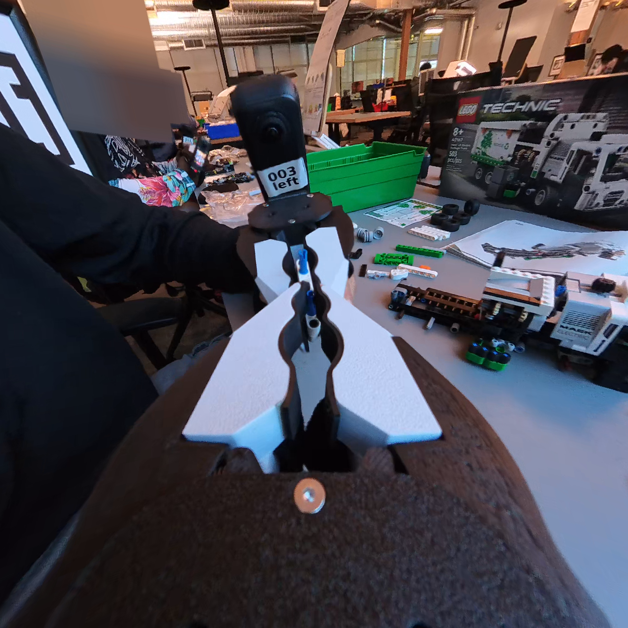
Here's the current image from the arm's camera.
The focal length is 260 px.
Q1. Give the depth of the surface at column 227, row 229 relative to the camera. (in centimetres) No need to be exact.
A1. Estimated at 36 cm.

Q2. Which has more distance from the camera: the surface at column 227, row 26 or the surface at column 51, row 417?
A2. My answer is the surface at column 227, row 26.

Q3. Distance, the surface at column 227, row 229 to the surface at column 51, row 417 in centimetres? No need to be exact.
A3. I get 27 cm.

Q4. which of the surface at column 299, row 306 and the surface at column 112, row 270 does the camera see from farther away
A4. The surface at column 112, row 270 is farther.

